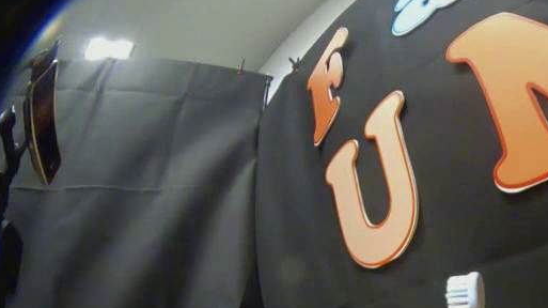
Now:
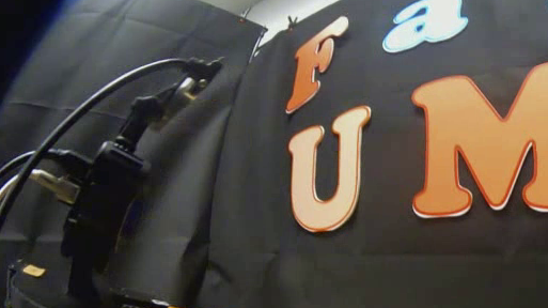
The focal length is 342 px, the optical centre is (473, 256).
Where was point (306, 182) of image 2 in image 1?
[353, 209]
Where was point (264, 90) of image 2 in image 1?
[286, 133]
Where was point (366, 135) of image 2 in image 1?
[406, 122]
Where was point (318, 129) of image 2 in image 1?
[351, 144]
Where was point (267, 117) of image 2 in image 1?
[297, 158]
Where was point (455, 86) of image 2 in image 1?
[494, 24]
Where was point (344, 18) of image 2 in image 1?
[342, 29]
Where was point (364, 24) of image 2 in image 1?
[365, 27]
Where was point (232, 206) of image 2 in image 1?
[279, 262]
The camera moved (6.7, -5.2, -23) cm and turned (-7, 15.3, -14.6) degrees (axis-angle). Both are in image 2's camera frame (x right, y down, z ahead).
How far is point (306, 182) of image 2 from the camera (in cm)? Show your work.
Same point in image 1: (353, 209)
Lens distortion: too large to triangulate
Depth ≈ 79.0 cm
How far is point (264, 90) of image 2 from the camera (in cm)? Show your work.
Same point in image 1: (286, 133)
Lens distortion: too large to triangulate
Depth ≈ 88.3 cm
